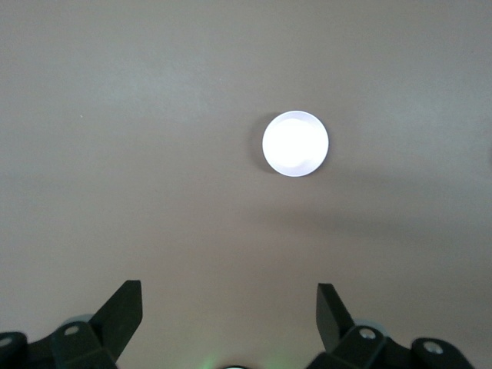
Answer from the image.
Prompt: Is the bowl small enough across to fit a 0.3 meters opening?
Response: yep

